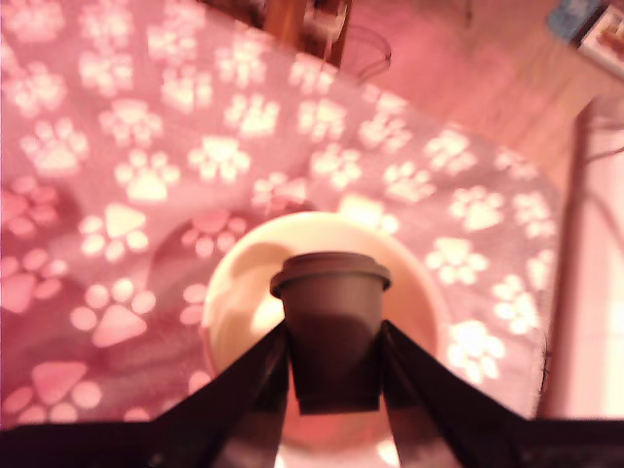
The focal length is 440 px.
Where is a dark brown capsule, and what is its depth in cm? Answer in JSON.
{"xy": [331, 331], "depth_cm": 11.1}
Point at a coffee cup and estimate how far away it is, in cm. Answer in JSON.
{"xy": [234, 292], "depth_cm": 15.5}
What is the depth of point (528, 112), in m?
1.356
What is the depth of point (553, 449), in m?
0.054
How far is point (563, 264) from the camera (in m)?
0.275
